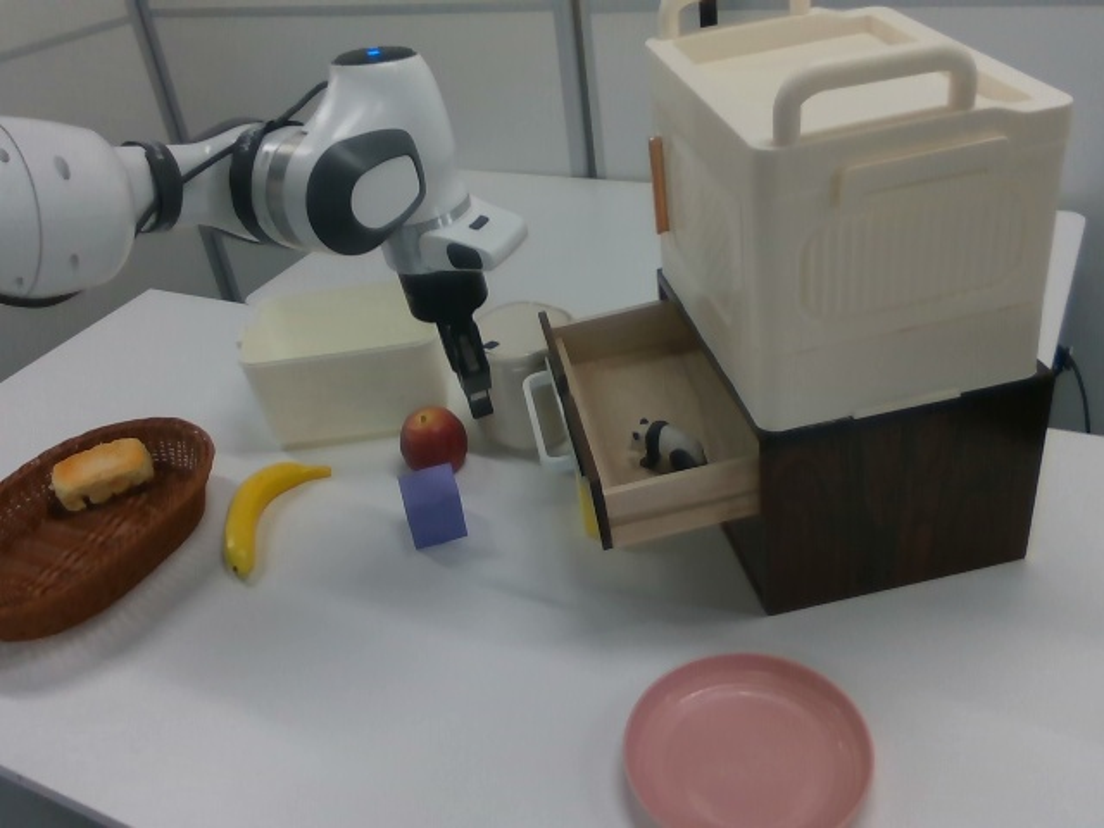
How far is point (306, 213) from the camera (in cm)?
77.8
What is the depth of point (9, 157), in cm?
58.5
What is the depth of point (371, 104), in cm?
80.2
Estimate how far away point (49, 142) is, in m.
0.604
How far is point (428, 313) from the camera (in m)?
0.933
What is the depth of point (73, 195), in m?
0.603
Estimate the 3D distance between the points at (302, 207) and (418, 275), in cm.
16.5
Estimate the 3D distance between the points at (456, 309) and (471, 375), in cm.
6.1
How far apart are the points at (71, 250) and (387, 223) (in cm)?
25.5
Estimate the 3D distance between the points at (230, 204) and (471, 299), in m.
0.221
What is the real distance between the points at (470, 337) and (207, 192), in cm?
25.4
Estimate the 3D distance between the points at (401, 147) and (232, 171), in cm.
13.5
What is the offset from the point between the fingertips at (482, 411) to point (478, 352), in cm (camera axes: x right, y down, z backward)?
0.0, -5.5, 5.0
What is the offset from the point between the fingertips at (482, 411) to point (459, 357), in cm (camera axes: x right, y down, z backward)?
-1.6, -4.9, 7.1
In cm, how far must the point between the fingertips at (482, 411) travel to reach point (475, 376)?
9.3
